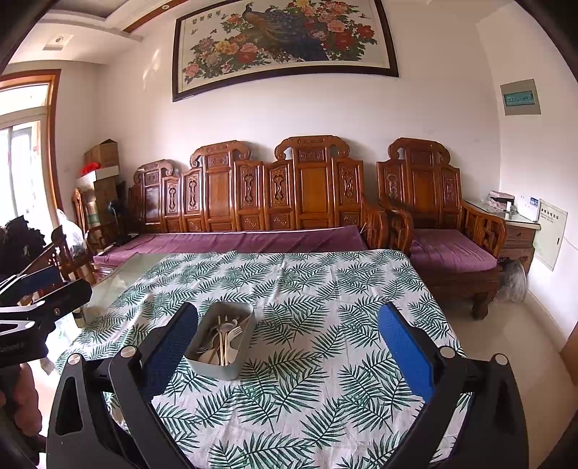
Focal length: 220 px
- Would you say pixel (170, 131) is behind pixel (438, 106), depth-wise, from the camera's view? Write 1 for yes and 0 for no.
- 1
- What is the distance between pixel (263, 353) and pixel (170, 131), measured point to point?
- 74.3 in
- Pixel (458, 245) or pixel (155, 168): which one is nearer the camera?
- pixel (458, 245)
- What's the distance from my viewpoint to pixel (256, 333)?
- 20.4 in
